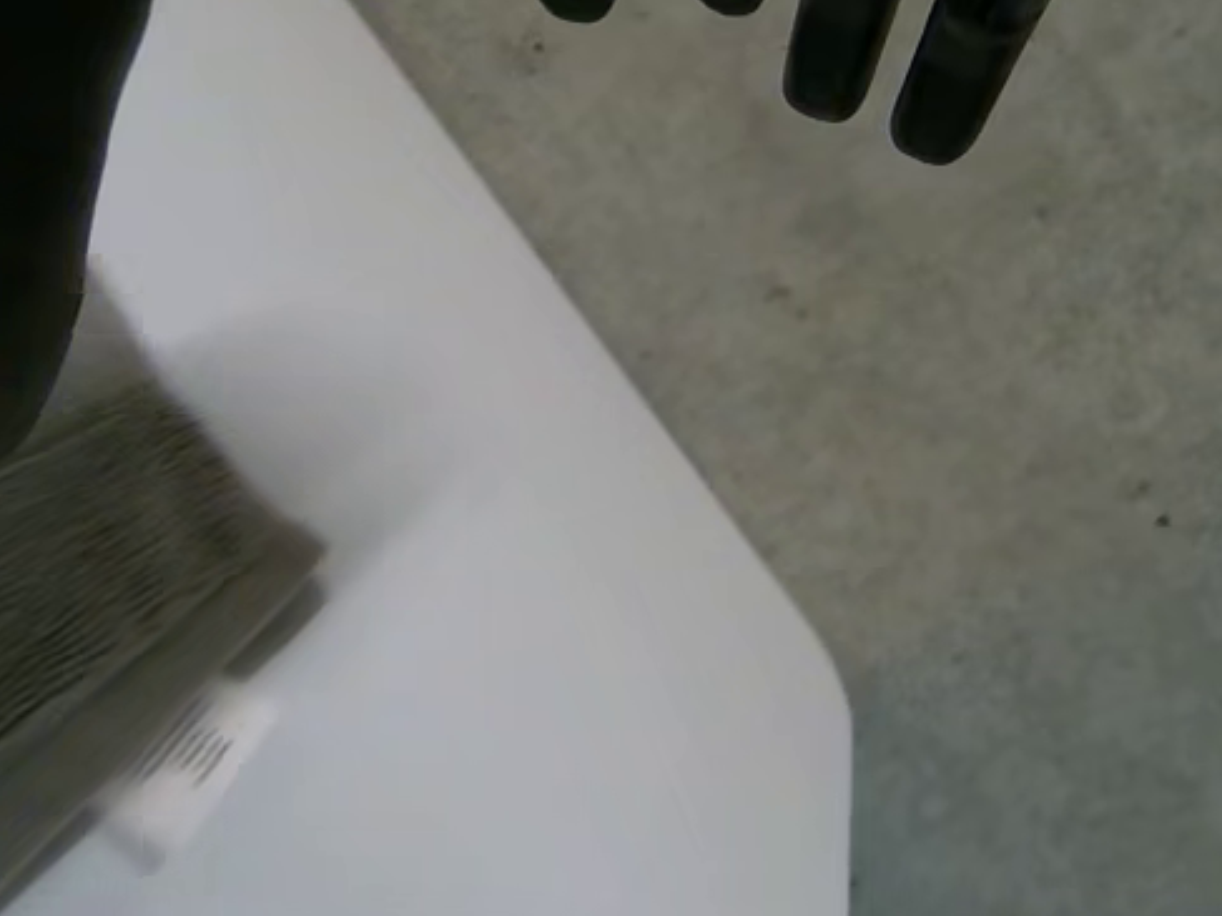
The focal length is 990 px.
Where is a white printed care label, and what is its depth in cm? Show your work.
Pixel: (161, 799)
Opposite edges: (160, 738), (220, 799)
Apparent size = √((220 − 160)² + (799 − 738)²) = 86 px
Actual size ≈ 2.0 cm
Depth = focal length × actual size ÷ apparent size = 990 × 2.0 ÷ 86 = 23.0 cm
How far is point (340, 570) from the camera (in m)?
0.313
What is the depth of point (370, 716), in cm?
28.6
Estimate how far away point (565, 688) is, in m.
0.373
